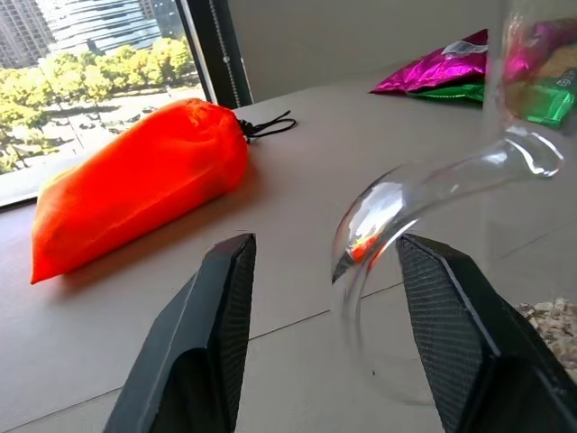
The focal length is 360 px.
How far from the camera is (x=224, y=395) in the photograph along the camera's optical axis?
0.216ft

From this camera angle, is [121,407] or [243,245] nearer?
[121,407]

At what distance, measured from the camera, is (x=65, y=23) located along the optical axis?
2.763 feet

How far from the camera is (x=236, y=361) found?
7.2cm

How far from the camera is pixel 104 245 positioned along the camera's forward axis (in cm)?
23.8

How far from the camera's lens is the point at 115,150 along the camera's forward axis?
257 millimetres

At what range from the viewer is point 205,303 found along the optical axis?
0.219ft

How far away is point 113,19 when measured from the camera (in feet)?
2.777

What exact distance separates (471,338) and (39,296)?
24.5 cm

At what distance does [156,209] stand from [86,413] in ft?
0.449

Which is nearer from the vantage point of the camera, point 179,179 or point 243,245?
point 243,245

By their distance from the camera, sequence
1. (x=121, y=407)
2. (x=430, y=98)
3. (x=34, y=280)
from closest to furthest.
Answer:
(x=121, y=407) < (x=34, y=280) < (x=430, y=98)

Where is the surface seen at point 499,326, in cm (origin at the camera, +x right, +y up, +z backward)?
(3.6, -1.9, -6.1)

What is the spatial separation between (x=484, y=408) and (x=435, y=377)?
0.052ft

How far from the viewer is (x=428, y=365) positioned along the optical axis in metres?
0.082

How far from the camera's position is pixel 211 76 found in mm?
544

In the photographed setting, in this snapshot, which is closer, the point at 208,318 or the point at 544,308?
the point at 208,318

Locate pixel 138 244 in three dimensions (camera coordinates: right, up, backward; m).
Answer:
(-0.103, -0.017, -0.246)

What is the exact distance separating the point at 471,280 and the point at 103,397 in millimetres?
151

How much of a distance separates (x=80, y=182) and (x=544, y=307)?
10.72 inches

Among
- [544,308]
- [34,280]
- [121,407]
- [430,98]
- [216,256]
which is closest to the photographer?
[121,407]

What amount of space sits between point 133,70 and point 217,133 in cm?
78.9

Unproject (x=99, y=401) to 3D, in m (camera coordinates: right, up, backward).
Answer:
(-0.078, -0.076, -0.145)
